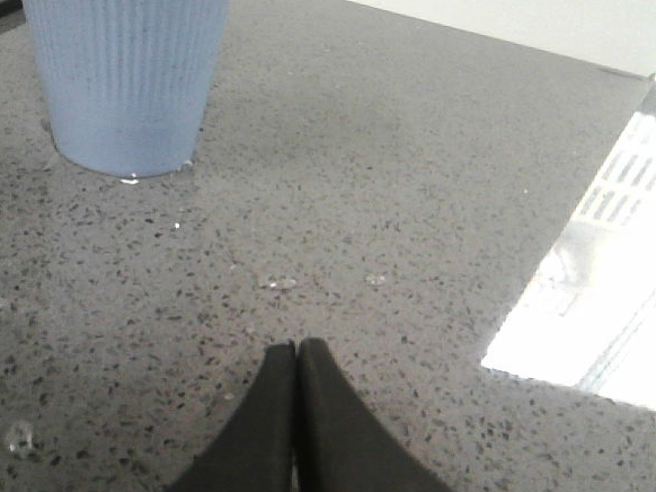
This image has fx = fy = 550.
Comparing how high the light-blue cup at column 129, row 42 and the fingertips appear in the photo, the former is higher.
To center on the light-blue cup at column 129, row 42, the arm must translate left.
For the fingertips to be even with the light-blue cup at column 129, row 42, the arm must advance 91 mm.
